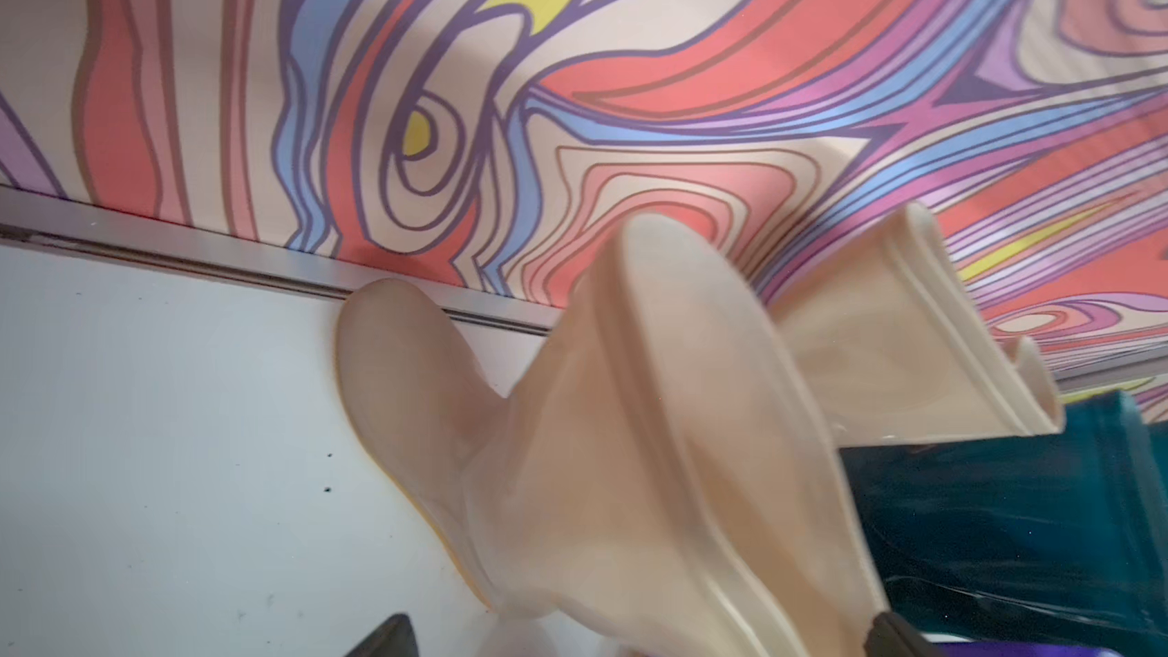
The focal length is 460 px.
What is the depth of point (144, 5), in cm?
18.8
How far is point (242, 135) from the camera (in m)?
0.247
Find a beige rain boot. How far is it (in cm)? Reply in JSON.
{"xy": [904, 365], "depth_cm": 27.9}
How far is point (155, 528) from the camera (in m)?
0.255
